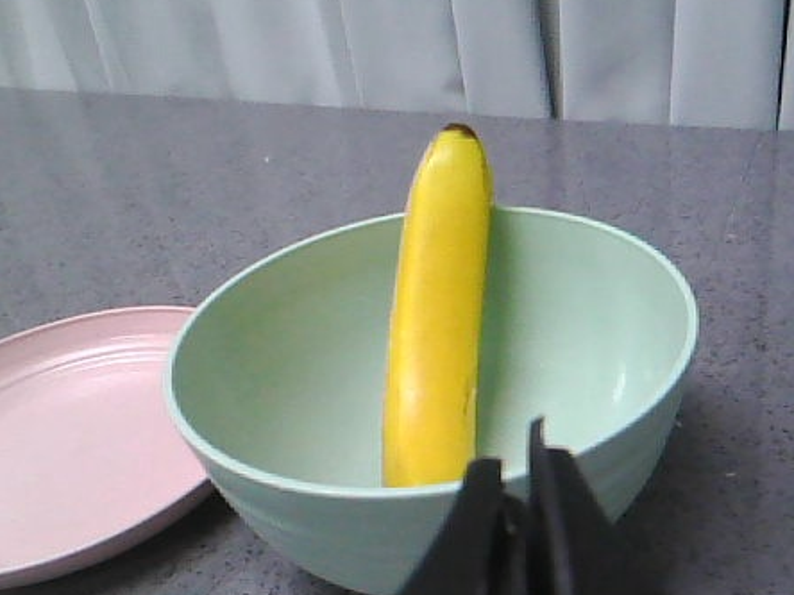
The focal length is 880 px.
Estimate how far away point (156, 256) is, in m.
0.63
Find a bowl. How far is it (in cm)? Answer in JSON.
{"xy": [274, 374], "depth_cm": 38.7}
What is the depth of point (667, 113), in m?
0.79
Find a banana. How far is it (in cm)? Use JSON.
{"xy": [437, 302], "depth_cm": 37.6}
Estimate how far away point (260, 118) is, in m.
0.88
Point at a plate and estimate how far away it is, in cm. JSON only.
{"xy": [68, 463], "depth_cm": 42.6}
